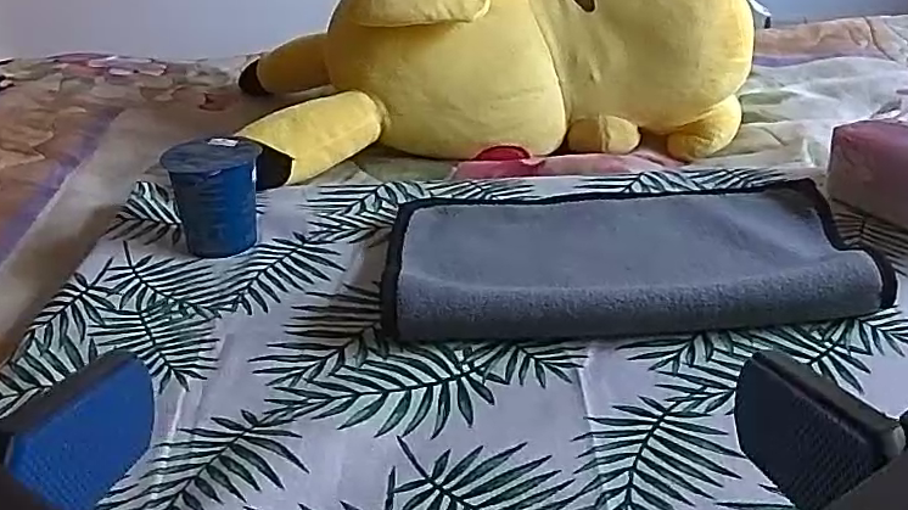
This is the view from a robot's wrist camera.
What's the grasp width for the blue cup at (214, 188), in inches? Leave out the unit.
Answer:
2.0
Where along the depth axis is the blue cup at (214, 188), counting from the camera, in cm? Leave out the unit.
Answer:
54.0
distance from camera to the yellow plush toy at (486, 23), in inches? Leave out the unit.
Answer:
28.2
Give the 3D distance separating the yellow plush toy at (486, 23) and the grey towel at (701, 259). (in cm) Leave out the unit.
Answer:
28.9
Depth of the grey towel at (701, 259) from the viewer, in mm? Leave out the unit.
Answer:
510
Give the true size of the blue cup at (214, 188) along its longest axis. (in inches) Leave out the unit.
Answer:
3.0
